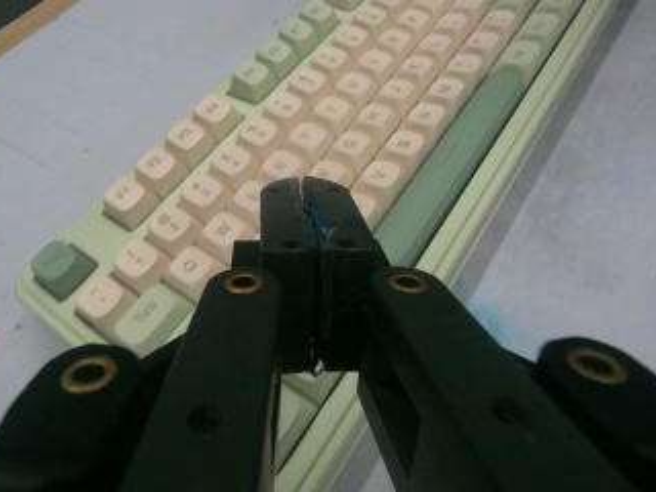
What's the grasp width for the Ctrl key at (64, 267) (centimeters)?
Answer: About 2.0cm
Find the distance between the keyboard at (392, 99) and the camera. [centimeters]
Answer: About 19.6cm
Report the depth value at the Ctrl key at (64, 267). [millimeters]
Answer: About 168mm
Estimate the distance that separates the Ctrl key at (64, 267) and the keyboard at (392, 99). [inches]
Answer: About 6.0in
